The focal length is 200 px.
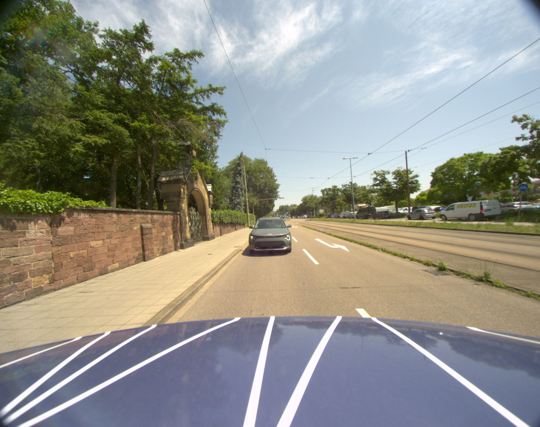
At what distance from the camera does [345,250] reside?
30.8 ft

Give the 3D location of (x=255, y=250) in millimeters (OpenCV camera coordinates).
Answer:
(-551, 1432, 7604)

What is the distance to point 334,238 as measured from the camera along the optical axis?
46.2 ft

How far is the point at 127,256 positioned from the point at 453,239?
14.7m

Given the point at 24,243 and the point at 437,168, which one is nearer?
the point at 24,243

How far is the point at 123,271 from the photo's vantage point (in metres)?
6.37

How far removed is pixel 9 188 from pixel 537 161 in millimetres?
42047

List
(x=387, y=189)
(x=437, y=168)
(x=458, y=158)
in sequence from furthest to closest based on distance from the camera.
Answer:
1. (x=437, y=168)
2. (x=458, y=158)
3. (x=387, y=189)

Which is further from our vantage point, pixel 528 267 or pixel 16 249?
pixel 528 267

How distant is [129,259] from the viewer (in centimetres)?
670

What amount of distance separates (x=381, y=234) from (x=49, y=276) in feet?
54.1

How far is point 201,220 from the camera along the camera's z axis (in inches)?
558

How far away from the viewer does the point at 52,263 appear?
4.42m

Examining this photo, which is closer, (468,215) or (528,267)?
(528,267)

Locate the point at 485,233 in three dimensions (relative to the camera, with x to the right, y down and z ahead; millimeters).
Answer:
(11542, 1063, 10376)

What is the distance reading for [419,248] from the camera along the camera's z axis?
839cm

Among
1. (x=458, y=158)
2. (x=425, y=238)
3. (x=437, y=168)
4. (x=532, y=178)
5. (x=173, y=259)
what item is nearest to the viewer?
(x=173, y=259)

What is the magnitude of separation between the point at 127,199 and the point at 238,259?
1926cm

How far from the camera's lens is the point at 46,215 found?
4.36 m

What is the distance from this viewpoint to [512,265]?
5365 mm

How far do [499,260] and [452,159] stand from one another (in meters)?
58.1

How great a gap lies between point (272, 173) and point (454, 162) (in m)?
43.5

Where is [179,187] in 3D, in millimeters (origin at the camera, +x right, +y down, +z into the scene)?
(-4625, -1304, 10124)
